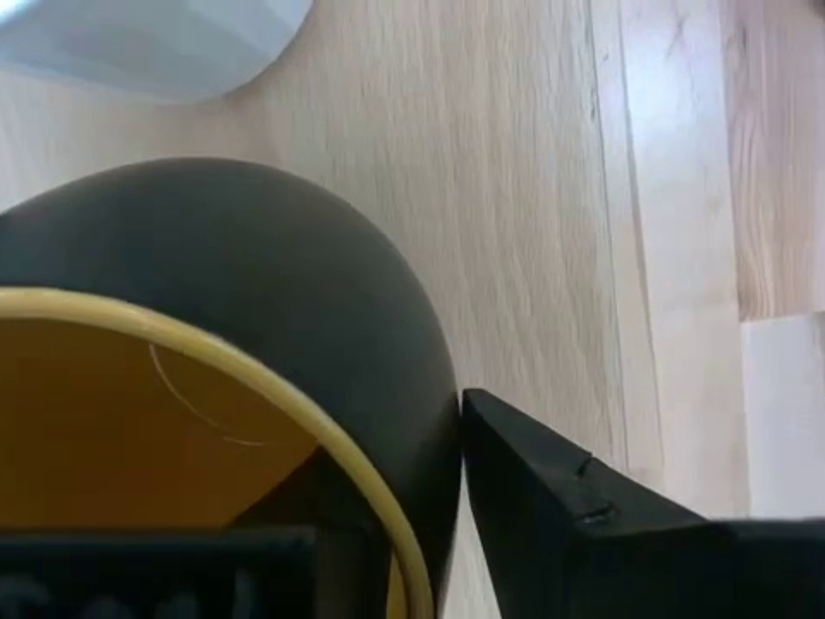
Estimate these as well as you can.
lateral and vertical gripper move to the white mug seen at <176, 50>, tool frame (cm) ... left: 4.9 and up: 6.6
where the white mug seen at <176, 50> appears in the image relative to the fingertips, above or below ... above
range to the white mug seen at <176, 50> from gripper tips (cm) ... 8.5
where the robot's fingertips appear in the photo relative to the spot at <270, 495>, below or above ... above
